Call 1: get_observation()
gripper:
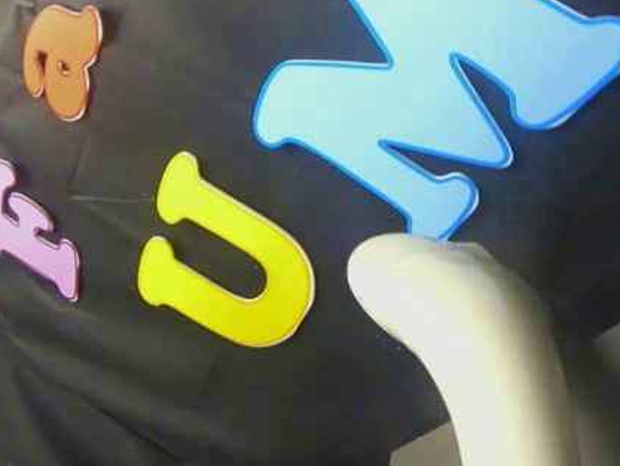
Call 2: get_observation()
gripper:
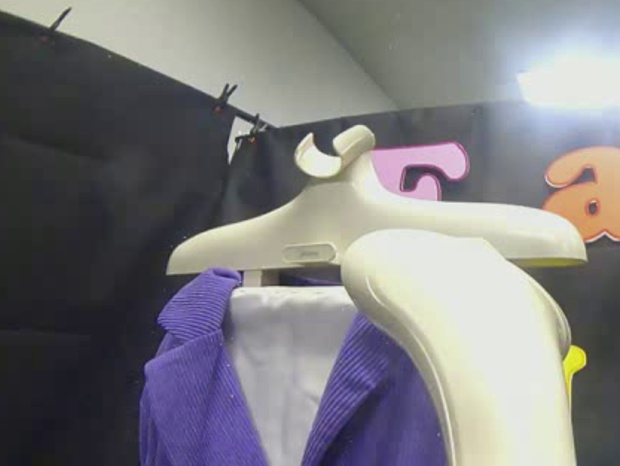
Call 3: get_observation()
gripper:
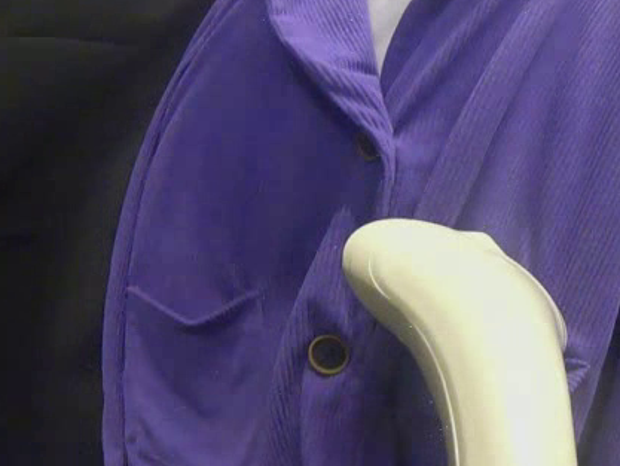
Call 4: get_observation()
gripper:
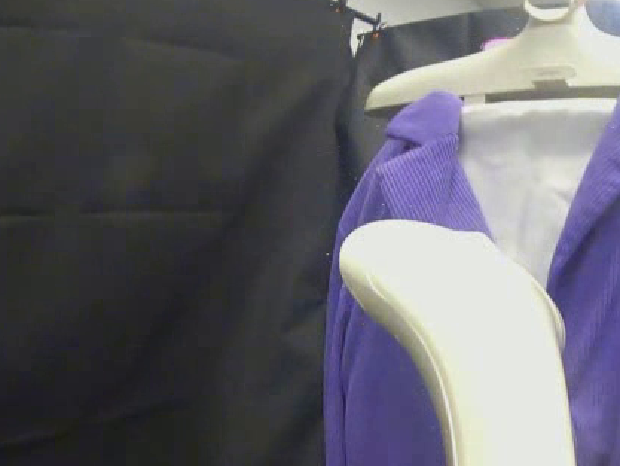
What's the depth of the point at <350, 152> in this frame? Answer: 108.6 cm
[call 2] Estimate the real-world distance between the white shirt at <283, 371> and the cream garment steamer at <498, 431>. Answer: 27.5 cm
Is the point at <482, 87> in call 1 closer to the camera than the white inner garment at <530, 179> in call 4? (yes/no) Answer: no
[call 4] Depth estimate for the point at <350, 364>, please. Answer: 40.6 cm
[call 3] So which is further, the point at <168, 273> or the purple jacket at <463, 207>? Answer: the point at <168, 273>
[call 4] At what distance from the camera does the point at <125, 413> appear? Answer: 76.6 cm
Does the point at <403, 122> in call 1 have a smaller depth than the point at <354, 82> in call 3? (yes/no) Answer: no
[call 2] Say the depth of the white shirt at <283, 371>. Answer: 35.6 cm
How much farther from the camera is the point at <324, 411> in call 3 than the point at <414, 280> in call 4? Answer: 9.3 cm
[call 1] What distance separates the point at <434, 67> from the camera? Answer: 45.5 cm
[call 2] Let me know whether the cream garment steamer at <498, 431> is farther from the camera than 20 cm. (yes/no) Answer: no
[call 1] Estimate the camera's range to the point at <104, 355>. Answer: 98.1 cm
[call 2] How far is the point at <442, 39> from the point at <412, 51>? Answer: 21.5 cm
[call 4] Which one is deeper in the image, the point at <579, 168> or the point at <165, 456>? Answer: the point at <165, 456>
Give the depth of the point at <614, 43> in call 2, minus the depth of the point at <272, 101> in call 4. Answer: 115.1 cm
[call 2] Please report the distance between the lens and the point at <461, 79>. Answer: 297.3 cm
